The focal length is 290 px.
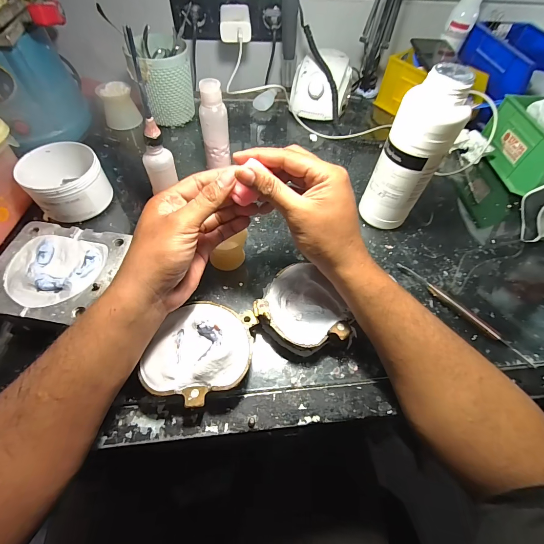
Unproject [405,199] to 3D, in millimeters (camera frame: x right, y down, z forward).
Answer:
(169, -92, 365)

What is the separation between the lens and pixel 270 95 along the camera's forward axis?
1.908 feet

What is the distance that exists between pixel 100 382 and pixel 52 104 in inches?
16.88

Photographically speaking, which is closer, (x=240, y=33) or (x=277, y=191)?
(x=277, y=191)

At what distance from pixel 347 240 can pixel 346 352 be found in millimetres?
131

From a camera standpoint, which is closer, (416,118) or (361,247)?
(361,247)

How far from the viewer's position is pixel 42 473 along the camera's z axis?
0.20 meters

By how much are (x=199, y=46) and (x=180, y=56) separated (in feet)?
0.51

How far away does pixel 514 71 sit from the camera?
51.1cm

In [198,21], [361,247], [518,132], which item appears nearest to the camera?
[361,247]

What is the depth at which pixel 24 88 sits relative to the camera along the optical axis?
391 millimetres

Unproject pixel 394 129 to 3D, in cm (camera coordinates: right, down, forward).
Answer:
(13.8, -16.1, 32.7)

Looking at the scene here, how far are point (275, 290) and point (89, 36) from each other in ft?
1.97

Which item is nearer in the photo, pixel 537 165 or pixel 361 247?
pixel 361 247

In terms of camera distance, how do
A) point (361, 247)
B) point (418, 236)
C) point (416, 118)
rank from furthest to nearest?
point (418, 236)
point (416, 118)
point (361, 247)

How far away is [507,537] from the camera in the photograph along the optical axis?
0.675 feet

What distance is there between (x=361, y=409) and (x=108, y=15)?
28.80 inches

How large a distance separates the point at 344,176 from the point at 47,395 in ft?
0.92

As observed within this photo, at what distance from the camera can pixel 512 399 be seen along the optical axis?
22.7cm

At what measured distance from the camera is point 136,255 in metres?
0.23

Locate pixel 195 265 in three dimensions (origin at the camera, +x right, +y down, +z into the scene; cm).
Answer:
(-7.4, -0.6, 28.0)

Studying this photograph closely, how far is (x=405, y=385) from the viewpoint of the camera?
0.26m

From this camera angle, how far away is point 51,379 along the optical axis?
203 mm
